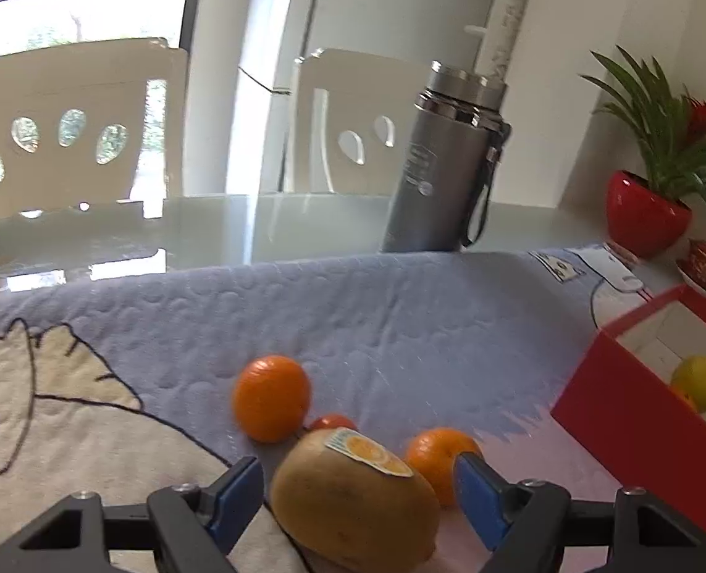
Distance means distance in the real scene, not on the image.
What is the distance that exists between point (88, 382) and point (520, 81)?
893mm

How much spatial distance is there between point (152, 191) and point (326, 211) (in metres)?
0.252

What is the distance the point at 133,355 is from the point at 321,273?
5.53 inches

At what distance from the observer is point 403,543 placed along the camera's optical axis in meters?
0.144

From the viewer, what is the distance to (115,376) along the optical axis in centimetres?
21.2

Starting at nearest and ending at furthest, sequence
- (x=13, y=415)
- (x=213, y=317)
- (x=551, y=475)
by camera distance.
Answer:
(x=13, y=415) < (x=551, y=475) < (x=213, y=317)

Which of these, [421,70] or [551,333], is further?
[421,70]

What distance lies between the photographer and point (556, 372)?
0.293 meters

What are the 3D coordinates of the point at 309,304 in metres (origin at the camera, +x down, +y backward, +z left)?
(0.011, -0.293, 0.028)

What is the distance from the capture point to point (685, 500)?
0.594 feet

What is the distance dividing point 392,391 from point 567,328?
181mm

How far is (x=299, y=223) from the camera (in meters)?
0.464

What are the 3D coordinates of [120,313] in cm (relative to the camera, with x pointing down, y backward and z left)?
(1.3, -24.7, 13.6)

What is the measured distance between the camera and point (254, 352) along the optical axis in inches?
9.89

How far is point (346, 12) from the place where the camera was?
37.77 inches

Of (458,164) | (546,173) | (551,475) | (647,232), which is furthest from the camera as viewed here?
(546,173)

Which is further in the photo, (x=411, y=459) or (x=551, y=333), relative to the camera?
(x=551, y=333)

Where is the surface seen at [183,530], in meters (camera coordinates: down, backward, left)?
(0.044, -0.072, 0.032)

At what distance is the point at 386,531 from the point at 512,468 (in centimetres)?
10.4

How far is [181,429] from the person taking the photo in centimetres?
19.7

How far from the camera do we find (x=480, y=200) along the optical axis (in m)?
0.393

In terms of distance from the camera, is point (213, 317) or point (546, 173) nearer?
point (213, 317)

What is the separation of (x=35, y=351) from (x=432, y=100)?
1.117 feet
